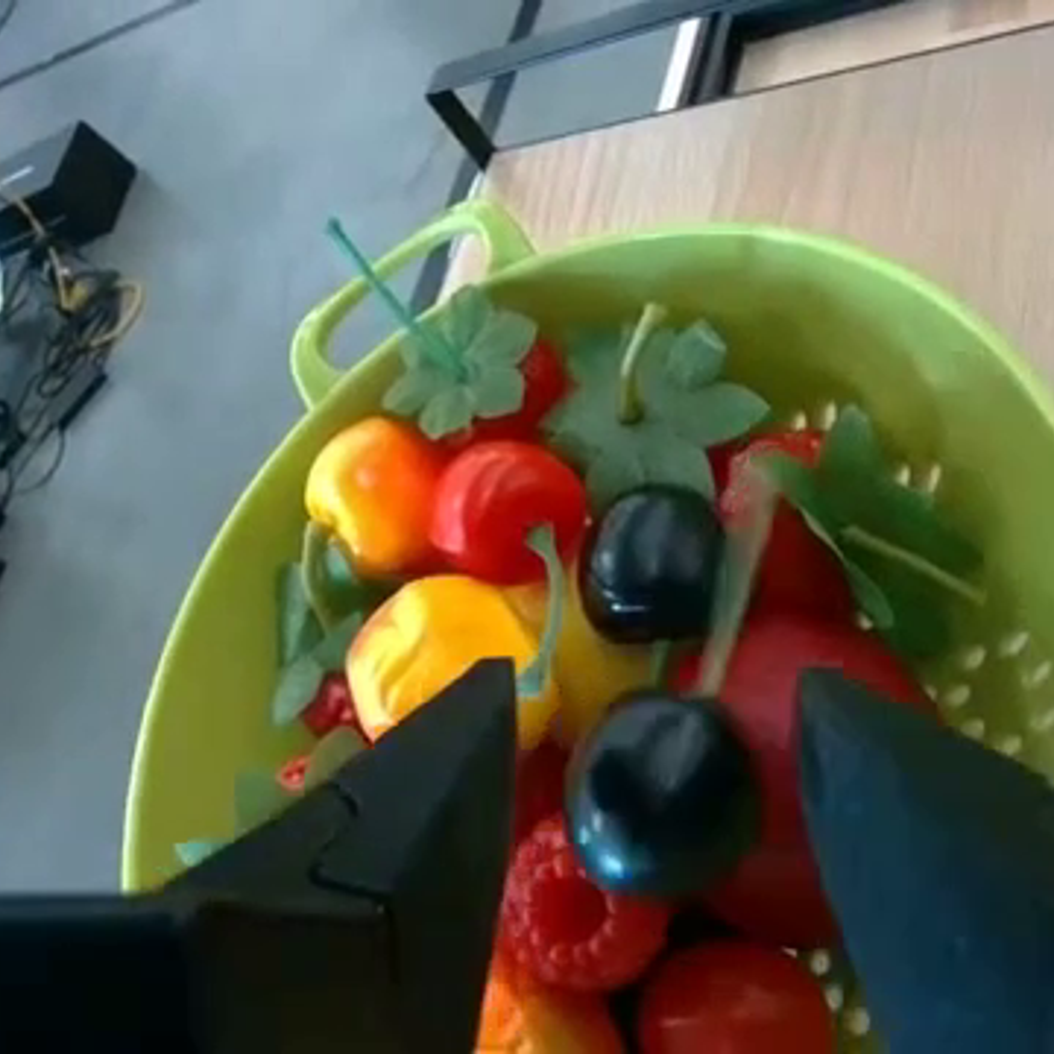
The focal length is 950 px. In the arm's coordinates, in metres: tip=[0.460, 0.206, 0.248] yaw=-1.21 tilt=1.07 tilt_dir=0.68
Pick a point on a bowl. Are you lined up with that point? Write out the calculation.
Bowl: at (1032, 557)
Spot straight below the gripper: (666, 708)
Offset right in the image: about 0.043 m
Offset up in the image: about 0.023 m
Image right, in the arm's axes = (cos(yaw), sin(yaw)) = (cos(-1.21), sin(-1.21)) = (0.353, -0.936)
Image up, in the arm's axes = (-sin(yaw), cos(yaw)) = (0.936, 0.353)
Move = offset right * image right + offset up * image up = 0.043 * (0.353, -0.936) + 0.023 * (0.936, 0.353) = (0.037, -0.032) m
Target = tip + move = (0.460, 0.206) + (0.037, -0.032) = (0.497, 0.174) m
Length of the move = sqrt(0.037^2 + (-0.032)^2) = 0.049 m
Lined up (within 0.02 m)? 0.049 >= 0.02, so no
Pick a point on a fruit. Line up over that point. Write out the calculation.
Fruit: at (592, 674)
Spot straight below the gripper: (666, 708)
Offset right in the image: about -0.022 m
Offset up in the image: about 0.019 m
Image right, in the arm's axes = (cos(yaw), sin(yaw)) = (cos(-1.21), sin(-1.21)) = (0.353, -0.936)
Image up, in the arm's axes = (-sin(yaw), cos(yaw)) = (0.936, 0.353)
Move = offset right * image right + offset up * image up = -0.022 * (0.353, -0.936) + 0.019 * (0.936, 0.353) = (0.010, 0.027) m
Target = tip + move = (0.460, 0.206) + (0.010, 0.027) = (0.470, 0.233) m
Length of the move = sqrt(0.010^2 + 0.027^2) = 0.029 m
Already lined up (within 0.02 m)? 0.029 >= 0.02, so no
